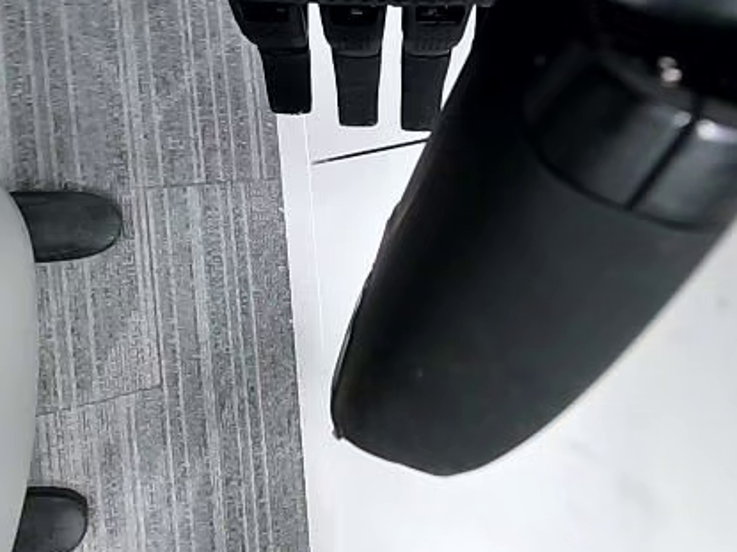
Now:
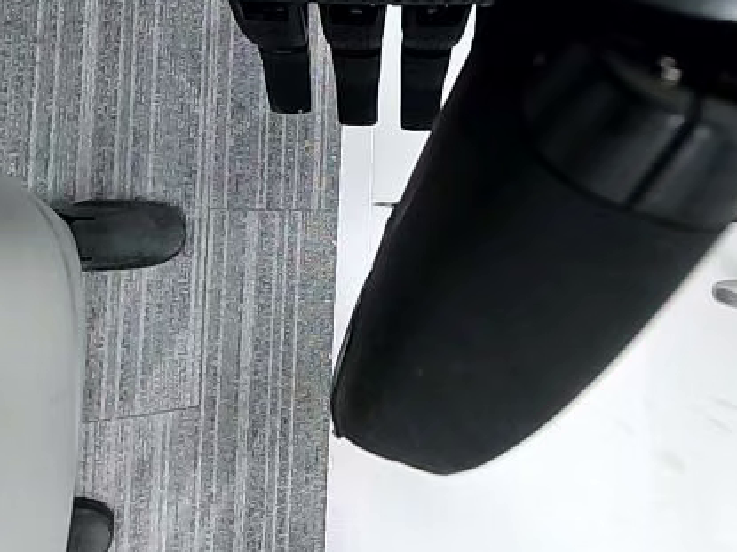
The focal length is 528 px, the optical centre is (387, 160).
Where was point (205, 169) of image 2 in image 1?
[135, 148]
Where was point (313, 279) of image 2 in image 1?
[264, 248]
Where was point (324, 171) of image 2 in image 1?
[261, 139]
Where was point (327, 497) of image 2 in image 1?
[304, 458]
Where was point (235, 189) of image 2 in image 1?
[170, 165]
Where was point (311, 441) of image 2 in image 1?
[281, 405]
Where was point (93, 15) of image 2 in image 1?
out of view
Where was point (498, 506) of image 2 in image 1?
hidden
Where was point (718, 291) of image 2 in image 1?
hidden
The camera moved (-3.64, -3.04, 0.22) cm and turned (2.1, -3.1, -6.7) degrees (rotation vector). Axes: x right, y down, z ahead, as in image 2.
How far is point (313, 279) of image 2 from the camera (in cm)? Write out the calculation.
Same point in image 1: (264, 248)
Lens distortion: small
Corrected for the turn = (264, 248) rotated by (-2.1, 3.1, 6.7) degrees = (283, 254)
Parallax in x = 283 - 313 = -30 px
Pixels from centre = 283 - 387 = -104 px
Depth = (focal length * move right - pixels from centre * move ahead) / parallax = (528 * (-3.64) - (-104) * 0.22) / (-30) = (-1921.92 - (-22.88)) / (-30) = -1899.04 / (-30) = 63.3 cm
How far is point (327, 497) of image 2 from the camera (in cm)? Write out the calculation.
Same point in image 1: (304, 458)
Lens distortion: small
Corrected for the turn = (304, 458) rotated by (-2.1, 3.1, 6.7) degrees = (296, 471)
Parallax in x = 296 - 327 = -31 px
Pixels from centre = 296 - 387 = -91 px
Depth = (focal length * move right - pixels from centre * move ahead) / parallax = (528 * (-3.64) - (-91) * 0.22) / (-31) = (-1921.92 - (-20.02)) / (-31) = -1901.9 / (-31) = 61.4 cm
